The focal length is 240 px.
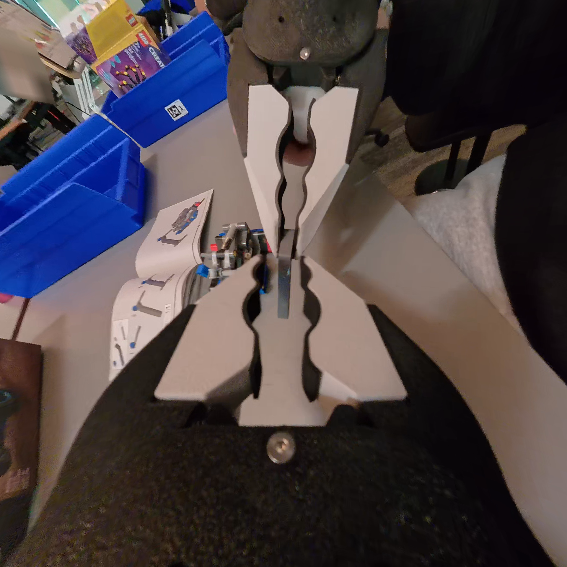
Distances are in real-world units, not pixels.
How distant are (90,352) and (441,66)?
481 millimetres

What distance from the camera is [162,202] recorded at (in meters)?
0.398

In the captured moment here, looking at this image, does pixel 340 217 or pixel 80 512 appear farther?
pixel 340 217

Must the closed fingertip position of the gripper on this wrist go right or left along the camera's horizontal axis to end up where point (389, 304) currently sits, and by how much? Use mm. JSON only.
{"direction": "right", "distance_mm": 84}

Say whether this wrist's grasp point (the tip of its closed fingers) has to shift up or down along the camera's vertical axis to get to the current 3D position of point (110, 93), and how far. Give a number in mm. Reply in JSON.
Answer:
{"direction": "up", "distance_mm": 435}

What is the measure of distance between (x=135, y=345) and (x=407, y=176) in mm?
1292

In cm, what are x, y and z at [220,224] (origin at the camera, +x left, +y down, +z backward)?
(8.3, -7.8, -31.3)

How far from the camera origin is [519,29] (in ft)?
0.602

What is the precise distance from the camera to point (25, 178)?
0.446m

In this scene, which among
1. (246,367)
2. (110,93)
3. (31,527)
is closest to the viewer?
(246,367)

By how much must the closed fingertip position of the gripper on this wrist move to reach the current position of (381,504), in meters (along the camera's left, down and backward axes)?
(-0.018, 0.054, 0.110)

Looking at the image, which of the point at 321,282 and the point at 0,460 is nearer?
the point at 321,282

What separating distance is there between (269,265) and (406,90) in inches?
8.40

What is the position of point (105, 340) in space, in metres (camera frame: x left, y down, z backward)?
(0.225, 0.072, -0.301)

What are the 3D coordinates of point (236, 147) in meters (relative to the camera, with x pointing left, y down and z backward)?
(0.076, -0.218, -0.382)

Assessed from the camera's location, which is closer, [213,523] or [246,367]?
[213,523]

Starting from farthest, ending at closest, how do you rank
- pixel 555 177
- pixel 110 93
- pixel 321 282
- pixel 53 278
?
pixel 110 93 > pixel 53 278 > pixel 555 177 > pixel 321 282

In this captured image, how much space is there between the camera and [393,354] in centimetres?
7.5

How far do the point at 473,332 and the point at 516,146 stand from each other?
20.2cm

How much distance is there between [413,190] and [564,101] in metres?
0.968

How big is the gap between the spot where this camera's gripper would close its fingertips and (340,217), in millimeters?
120

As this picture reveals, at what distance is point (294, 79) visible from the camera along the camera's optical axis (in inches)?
5.83

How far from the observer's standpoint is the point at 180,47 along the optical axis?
0.598m

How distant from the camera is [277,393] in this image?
192 mm

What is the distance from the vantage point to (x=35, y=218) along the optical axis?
31.5 centimetres

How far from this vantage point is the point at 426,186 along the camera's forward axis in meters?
1.030

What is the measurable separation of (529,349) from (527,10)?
0.245m
